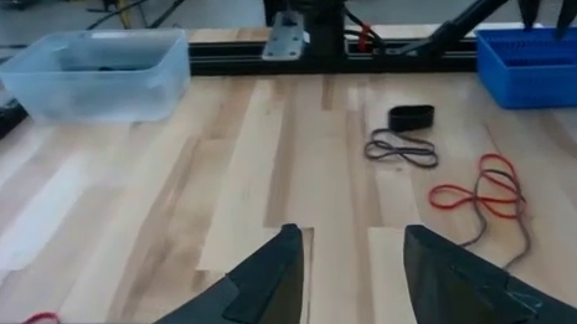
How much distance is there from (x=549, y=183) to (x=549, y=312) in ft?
1.141

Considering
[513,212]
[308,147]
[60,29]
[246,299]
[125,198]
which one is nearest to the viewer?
[246,299]

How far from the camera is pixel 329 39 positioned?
52.6cm

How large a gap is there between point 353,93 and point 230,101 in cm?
15.2

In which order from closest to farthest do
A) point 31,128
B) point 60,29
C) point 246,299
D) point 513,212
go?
point 246,299 → point 513,212 → point 31,128 → point 60,29

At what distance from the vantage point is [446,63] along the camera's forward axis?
519 millimetres

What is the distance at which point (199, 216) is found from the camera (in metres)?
0.352

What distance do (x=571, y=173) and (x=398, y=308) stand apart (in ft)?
0.742

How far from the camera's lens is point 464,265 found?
0.077 meters

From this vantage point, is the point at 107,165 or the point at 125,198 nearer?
the point at 125,198

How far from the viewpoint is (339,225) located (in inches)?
12.97

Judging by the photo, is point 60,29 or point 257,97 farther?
point 60,29

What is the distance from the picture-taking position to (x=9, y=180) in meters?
0.413

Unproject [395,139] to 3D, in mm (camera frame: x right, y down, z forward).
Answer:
(112, -23, 416)

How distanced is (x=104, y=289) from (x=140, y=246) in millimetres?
42

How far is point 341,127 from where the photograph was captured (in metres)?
0.443

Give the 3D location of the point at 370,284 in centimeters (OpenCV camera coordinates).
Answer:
(5.9, 8.8, 28.2)

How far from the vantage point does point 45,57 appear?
53.7cm

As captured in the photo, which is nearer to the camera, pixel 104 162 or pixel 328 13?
pixel 104 162

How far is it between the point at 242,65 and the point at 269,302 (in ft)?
1.686

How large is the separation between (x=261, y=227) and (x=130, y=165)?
0.546 ft

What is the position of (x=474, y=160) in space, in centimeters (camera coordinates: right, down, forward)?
(18.2, -0.1, 37.9)

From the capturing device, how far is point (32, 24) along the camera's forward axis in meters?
3.441
